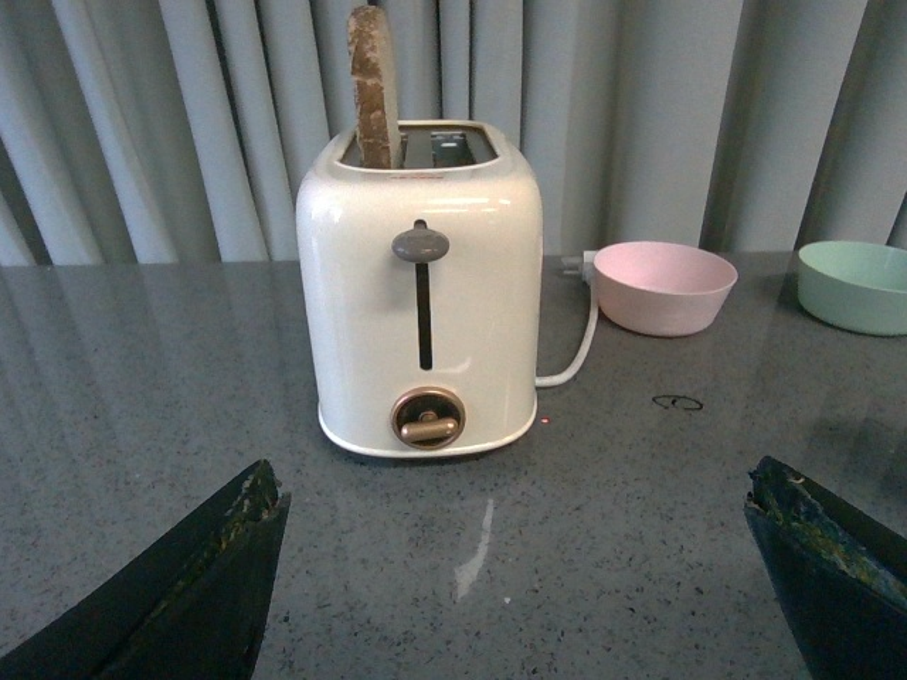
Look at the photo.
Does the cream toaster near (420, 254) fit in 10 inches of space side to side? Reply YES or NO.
YES
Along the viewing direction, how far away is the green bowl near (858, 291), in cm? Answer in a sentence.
The camera sees the green bowl near (858, 291) at a depth of 44.3 centimetres.
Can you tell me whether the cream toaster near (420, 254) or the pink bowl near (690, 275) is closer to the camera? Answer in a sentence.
Out of the cream toaster near (420, 254) and the pink bowl near (690, 275), closest to the camera is the cream toaster.
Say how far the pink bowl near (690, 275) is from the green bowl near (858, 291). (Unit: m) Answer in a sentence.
The real-world distance between the pink bowl near (690, 275) and the green bowl near (858, 291) is approximately 0.126 metres.
